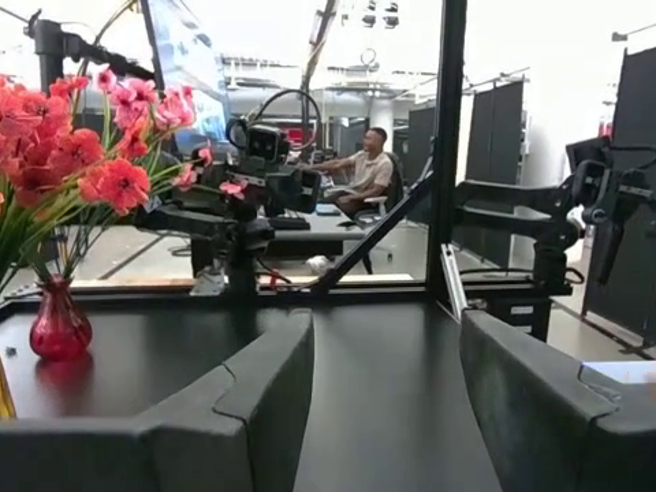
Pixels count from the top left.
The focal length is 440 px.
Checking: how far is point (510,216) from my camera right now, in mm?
About 879 millimetres.
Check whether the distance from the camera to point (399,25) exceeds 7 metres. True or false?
False.
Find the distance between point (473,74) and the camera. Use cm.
About 474.4 centimetres.
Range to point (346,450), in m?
About 0.396 metres.
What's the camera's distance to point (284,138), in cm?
About 67.5 centimetres.
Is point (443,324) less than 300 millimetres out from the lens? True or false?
False.
